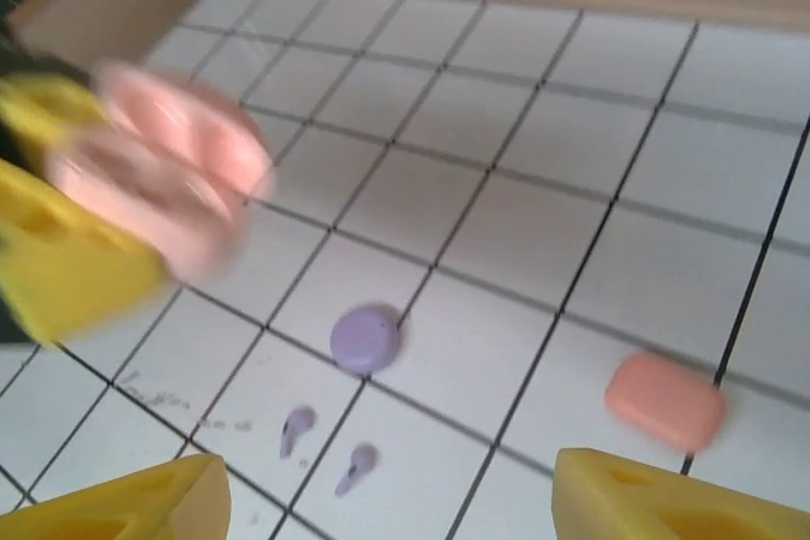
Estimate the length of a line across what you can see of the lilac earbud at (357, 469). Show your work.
Actual size ≈ 3.3 cm
Edge pixels: (347, 492), (370, 445)
Apparent size = √((370 - 347)² + (492 - 445)²) = 52 px
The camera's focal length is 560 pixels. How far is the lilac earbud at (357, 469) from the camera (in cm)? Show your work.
Distance = focal length · actual size / apparent size = 560 · 3.3 / 52 = 35.5 cm
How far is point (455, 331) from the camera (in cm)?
39.5
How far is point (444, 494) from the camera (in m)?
0.342
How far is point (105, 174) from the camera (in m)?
0.135
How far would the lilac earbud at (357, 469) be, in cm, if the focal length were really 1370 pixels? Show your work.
Distance = focal length · actual size / apparent size = 1370 · 3.3 / 52 = 86.9 cm
